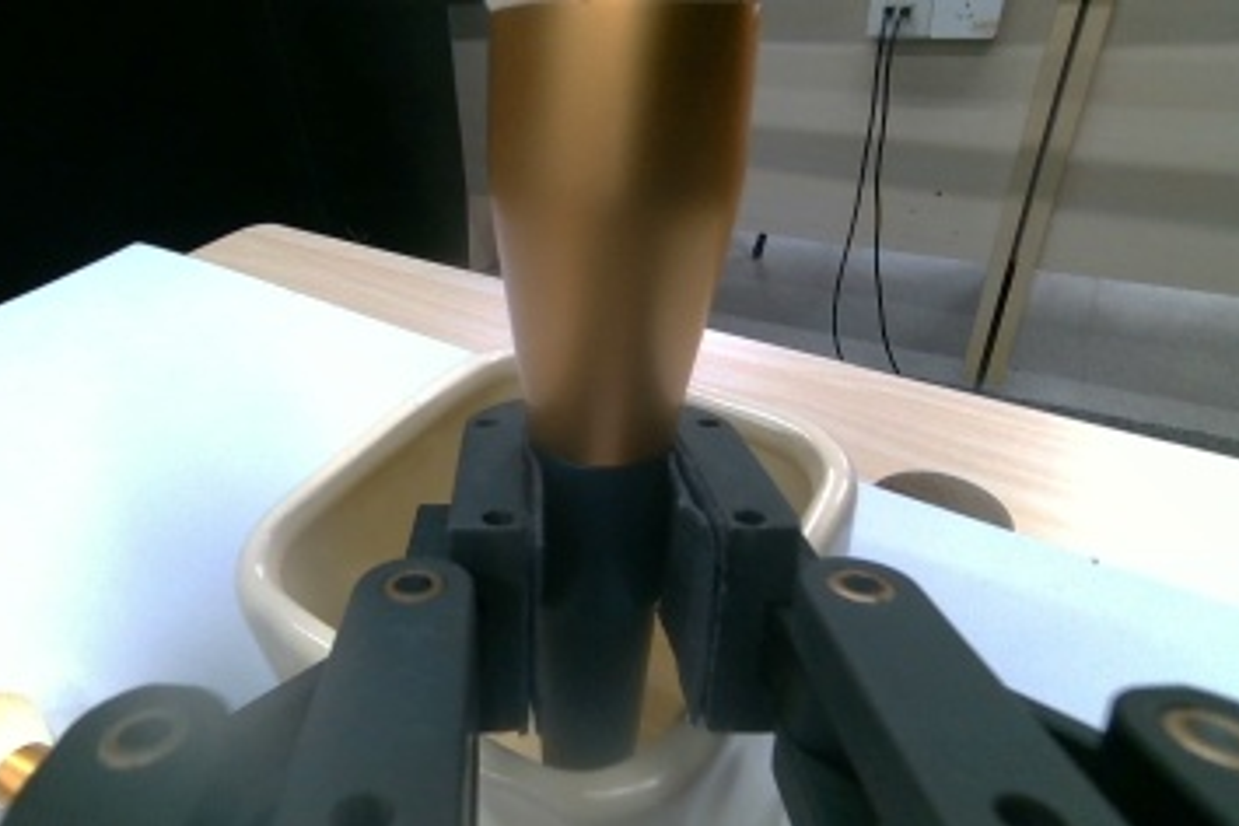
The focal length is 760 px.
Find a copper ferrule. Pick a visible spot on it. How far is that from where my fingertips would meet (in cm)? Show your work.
Where the fingertips would meet: pixel (583, 462), depth ≈ 11.2 cm
Copper ferrule: pixel (621, 75), depth ≈ 6.4 cm
Forward = object depth - fingertip depth = 6.4 - 11.2 = -4.8 cm
Right of the fingertips ≈ -0.1 cm
Down from the fingertips ≈ -3.6 cm
Distance = sqrt(forward^2 + right^2 + down^2) = sqrt((-4.8)^2 + (-0.1)^2 + (-3.6)^2) = 6.0 cm
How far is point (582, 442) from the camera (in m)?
0.084
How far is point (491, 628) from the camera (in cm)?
7.5
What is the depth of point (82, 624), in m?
0.261
